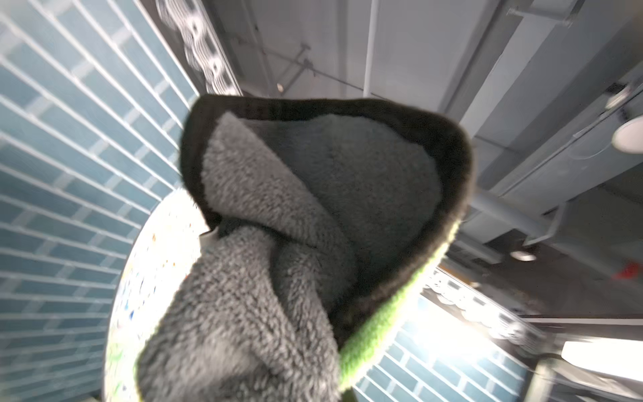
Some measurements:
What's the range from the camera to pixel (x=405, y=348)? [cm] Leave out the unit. 66.9
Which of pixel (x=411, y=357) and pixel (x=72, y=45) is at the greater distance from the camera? pixel (x=411, y=357)
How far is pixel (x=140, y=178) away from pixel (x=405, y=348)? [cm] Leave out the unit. 82.8
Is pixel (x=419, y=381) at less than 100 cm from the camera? yes
